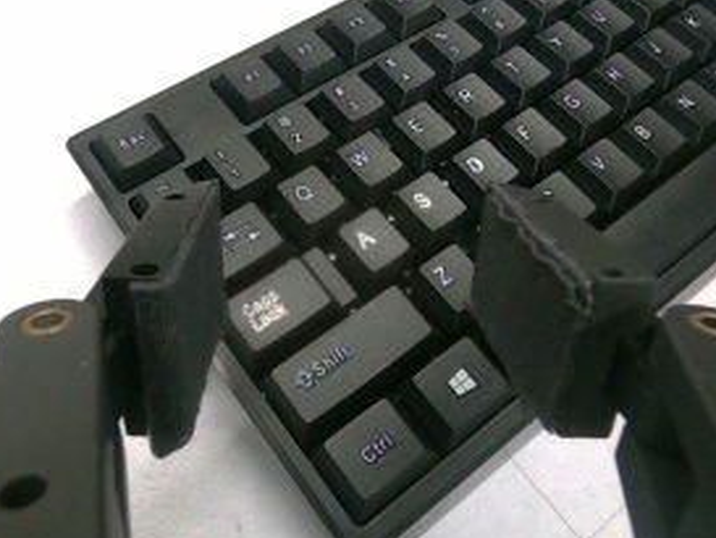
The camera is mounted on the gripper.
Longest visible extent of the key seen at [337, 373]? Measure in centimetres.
4 centimetres
